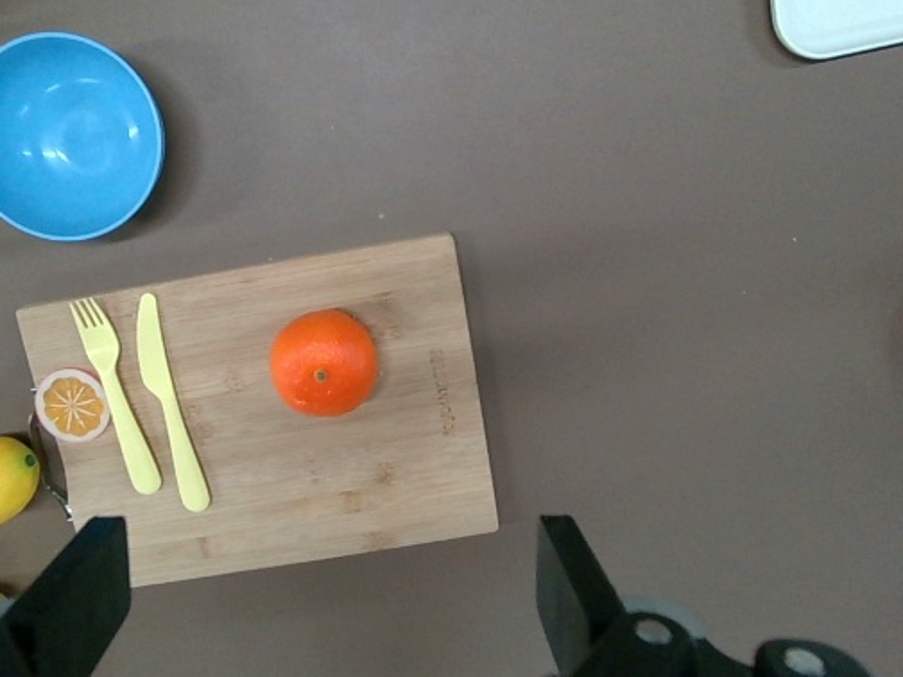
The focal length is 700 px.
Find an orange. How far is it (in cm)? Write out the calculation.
Location: (323, 355)
Edge pixels: (271, 361), (377, 361)
Size in pixels = 377 − 271 = 106 px
True size ≈ 7.3 cm
Distance from the camera = focal length × true size ÷ size in pixels = 700 × 7.3 ÷ 106 = 48.2 cm
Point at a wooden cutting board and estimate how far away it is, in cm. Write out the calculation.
Location: (391, 475)
Edge pixels: (59, 448), (475, 382)
Size in pixels = √((475 − 59)² + (448 − 382)²) = 421 px
True size ≈ 32.7 cm
Distance from the camera = focal length × true size ÷ size in pixels = 700 × 32.7 ÷ 421 = 54.4 cm
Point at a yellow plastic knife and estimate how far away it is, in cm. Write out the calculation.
Location: (151, 346)
Edge pixels: (139, 304), (196, 511)
Size in pixels = √((196 − 139)² + (511 − 304)²) = 215 px
True size ≈ 17.0 cm
Distance from the camera = focal length × true size ÷ size in pixels = 700 × 17.0 ÷ 215 = 55.3 cm
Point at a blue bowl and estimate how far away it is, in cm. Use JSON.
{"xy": [60, 122], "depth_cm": 49.5}
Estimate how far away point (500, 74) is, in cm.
49.9
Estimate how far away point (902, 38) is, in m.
0.49
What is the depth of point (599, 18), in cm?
49.2
